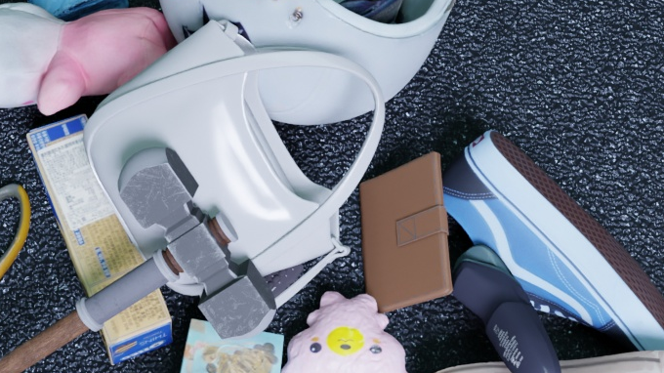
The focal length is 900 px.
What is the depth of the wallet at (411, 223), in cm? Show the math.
Endpoints: (399, 166), (410, 306)
Real size ≈ 11.4 cm
Size in pixels = sqrt((410 - 399)^2 + (306 - 166)^2) = 140 px
Depth = focal length * real size / size in pixels = 900 * 11.4 / 140 = 73.3 cm
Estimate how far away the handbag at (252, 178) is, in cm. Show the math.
Endpoints: (94, 112), (352, 194)
Real size ≈ 20.2 cm
Size in pixels = sqrt((352 - 94)^2 + (194 - 112)^2) = 271 px
Depth = focal length * real size / size in pixels = 900 * 20.2 / 271 = 67.1 cm
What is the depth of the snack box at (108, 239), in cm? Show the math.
Endpoints: (56, 122), (146, 352)
Real size ≈ 20.5 cm
Size in pixels = sqrt((146 - 56)^2 + (352 - 122)^2) = 247 px
Depth = focal length * real size / size in pixels = 900 * 20.5 / 247 = 74.7 cm
